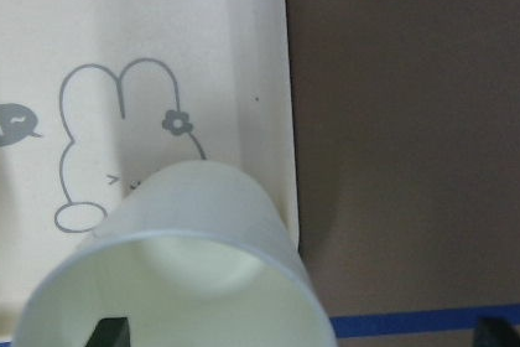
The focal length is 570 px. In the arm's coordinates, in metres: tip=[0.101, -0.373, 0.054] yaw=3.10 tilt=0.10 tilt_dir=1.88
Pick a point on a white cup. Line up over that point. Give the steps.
White cup: pixel (195, 258)
Where the gripper would land: (307, 329)
Error right in the picture ≈ -0.037 m
Error up in the picture ≈ -0.005 m (measured in the arm's xy plane; from this camera angle, the point appears above the landing spot)
Picture right, in the arm's axes = (cos(yaw), sin(yaw)) = (cos(3.10), sin(3.10)) = (-0.999, 0.042)
Picture up, in the arm's axes = (-sin(yaw), cos(yaw)) = (-0.042, -0.999)
Move = error right × picture right + error up × picture up = -0.037 × (-0.999, 0.042) + (-0.005) × (-0.042, -0.999) = (0.037, 0.003) m
New position = tip + move = (0.101, -0.373) + (0.037, 0.003) = (0.138, -0.370) m
Distance to move = √(0.037² + 0.003²) = 0.037 m
Lined up to begin with (within 0.02 m)? 0.037 ≥ 0.02, so no
